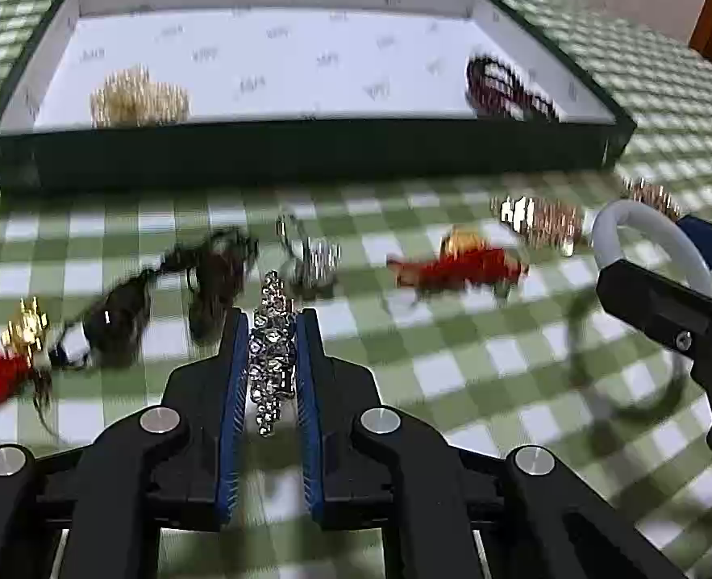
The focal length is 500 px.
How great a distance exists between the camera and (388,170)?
0.221 meters

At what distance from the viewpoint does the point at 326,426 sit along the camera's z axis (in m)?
0.086

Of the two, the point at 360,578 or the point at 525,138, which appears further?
the point at 525,138

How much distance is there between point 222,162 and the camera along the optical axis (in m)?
0.191

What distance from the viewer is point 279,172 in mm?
204

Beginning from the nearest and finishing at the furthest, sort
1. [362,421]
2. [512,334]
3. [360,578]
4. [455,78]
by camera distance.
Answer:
[362,421] < [360,578] < [512,334] < [455,78]

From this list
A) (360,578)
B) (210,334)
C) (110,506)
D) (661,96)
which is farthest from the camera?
(661,96)

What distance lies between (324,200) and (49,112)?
0.154m

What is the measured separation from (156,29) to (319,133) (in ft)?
0.619

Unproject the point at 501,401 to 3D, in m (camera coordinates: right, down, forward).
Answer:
(0.051, 0.040, 0.166)

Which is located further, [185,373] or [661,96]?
[661,96]

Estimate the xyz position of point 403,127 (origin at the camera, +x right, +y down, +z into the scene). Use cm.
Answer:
(2.1, -6.7, 20.2)

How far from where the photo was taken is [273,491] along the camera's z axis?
134 mm

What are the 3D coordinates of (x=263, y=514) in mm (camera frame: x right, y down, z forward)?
(-23, 65, 130)

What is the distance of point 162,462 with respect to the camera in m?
0.074

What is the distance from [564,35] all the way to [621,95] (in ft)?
0.365

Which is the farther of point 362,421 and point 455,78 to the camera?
point 455,78

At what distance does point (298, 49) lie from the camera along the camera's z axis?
0.291 meters

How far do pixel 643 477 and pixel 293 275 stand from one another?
6.12 inches

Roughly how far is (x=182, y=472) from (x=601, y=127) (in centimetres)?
25.6

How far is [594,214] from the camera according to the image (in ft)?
0.793

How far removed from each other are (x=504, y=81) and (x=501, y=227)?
5.08 inches

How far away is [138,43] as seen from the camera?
27.0cm
